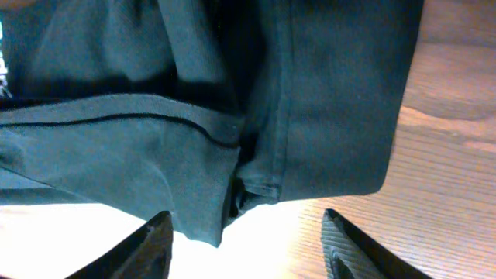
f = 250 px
How do I reposition the tool tip sideways and up or down so it's aimed at the black fabric at (200,108)?
[a] right 0.025 m; down 0.029 m [b] left 0.025 m; down 0.029 m [c] left 0.025 m; up 0.029 m [d] right 0.025 m; up 0.029 m
c
How far must the jaws travel forward to reach the level of the black fabric at (200,108)?
[a] 0.090 m [b] 0.038 m [c] 0.059 m [d] 0.138 m
c
